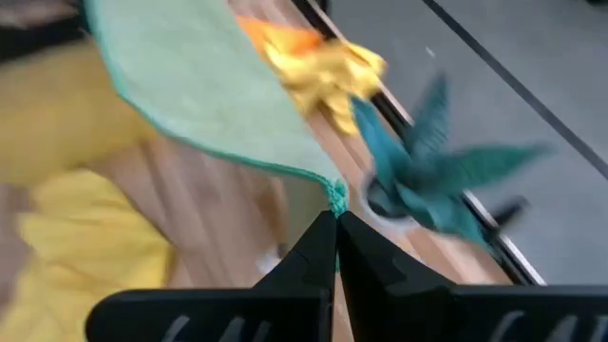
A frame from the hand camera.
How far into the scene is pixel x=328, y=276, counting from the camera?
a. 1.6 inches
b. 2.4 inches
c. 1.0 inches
b
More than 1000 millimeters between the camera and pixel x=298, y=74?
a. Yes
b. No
b
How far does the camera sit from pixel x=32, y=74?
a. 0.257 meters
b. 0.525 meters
b
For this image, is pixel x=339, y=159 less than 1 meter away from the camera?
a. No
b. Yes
b
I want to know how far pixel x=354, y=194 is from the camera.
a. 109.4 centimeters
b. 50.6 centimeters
b
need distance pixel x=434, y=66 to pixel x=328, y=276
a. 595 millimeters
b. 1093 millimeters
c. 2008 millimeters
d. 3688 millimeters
c
